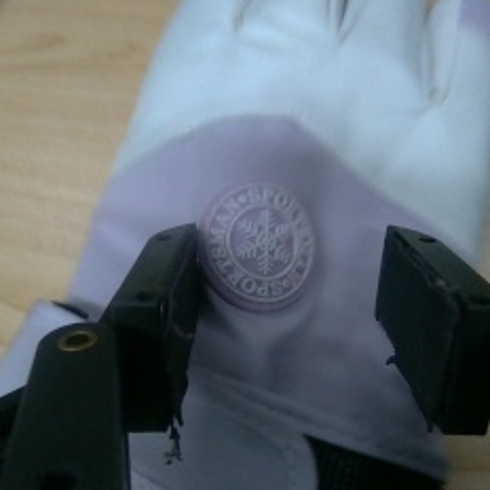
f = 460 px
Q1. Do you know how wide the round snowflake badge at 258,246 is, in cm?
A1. Somewhere near 2.3 centimetres.

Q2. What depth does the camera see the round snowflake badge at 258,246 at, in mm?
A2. Roughly 94 millimetres.

